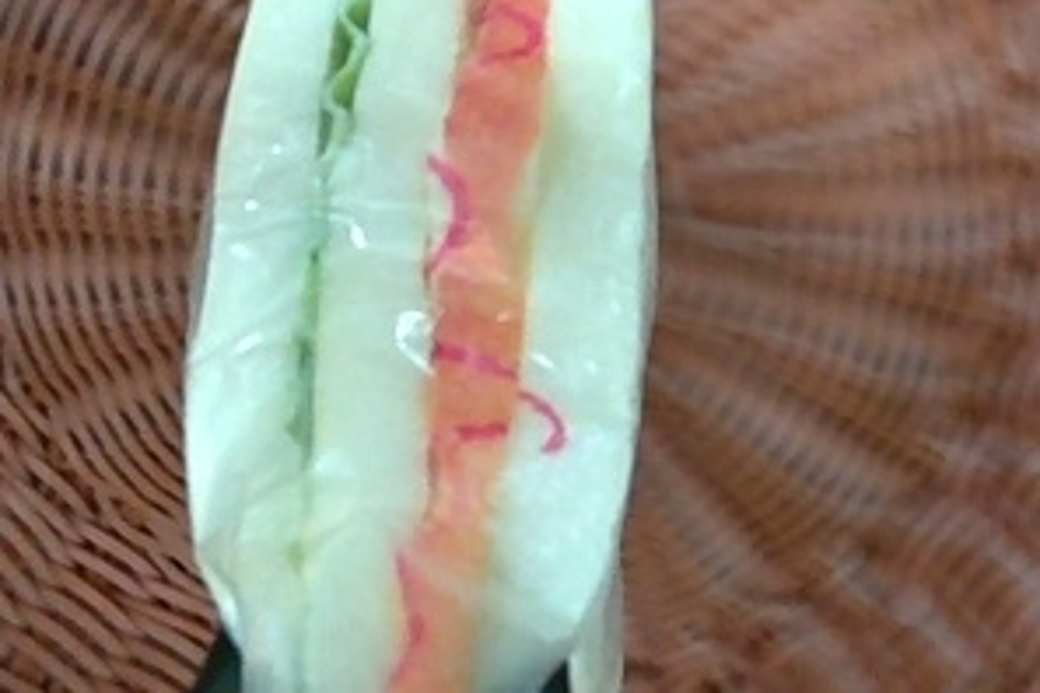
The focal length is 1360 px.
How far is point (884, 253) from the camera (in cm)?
26.9
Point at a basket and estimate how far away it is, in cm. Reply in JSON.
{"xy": [954, 159], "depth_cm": 26.5}
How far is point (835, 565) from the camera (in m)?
0.289
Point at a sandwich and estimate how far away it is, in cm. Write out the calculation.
Pixel: (428, 369)
Opposite edges: (187, 411), (639, 411)
Span in pixels = 639 - 187 = 452 px
True span ≈ 4.7 cm
Distance = focal length × true span / span in pixels = 1360 × 4.7 / 452 = 14.1 cm
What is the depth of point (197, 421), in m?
0.140
